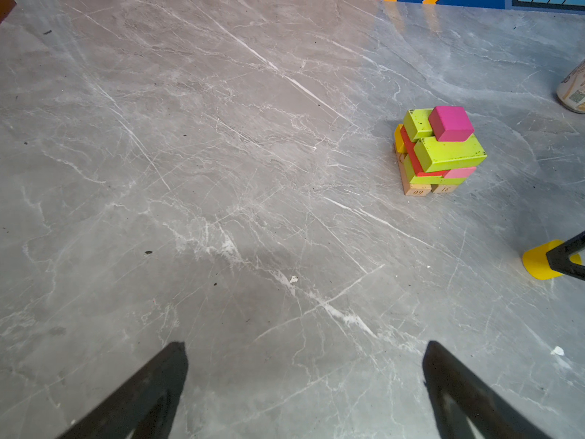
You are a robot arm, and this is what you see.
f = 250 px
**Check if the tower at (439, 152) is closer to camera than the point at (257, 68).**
Yes.

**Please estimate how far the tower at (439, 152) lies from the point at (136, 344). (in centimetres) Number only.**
30.8

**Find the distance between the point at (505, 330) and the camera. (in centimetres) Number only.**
22.0

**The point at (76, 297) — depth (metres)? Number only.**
0.220

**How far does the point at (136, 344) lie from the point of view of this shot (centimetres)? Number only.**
20.7

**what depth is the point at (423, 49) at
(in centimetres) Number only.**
40.6

